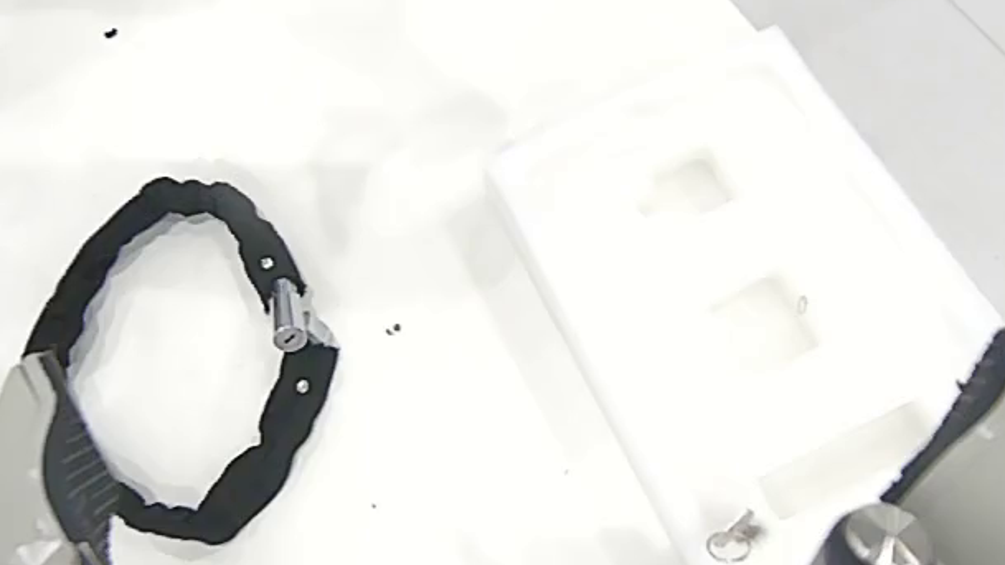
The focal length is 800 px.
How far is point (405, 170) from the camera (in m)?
0.52
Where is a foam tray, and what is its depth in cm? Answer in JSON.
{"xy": [583, 248], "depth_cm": 45.1}
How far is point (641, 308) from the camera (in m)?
0.44
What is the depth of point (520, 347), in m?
0.48
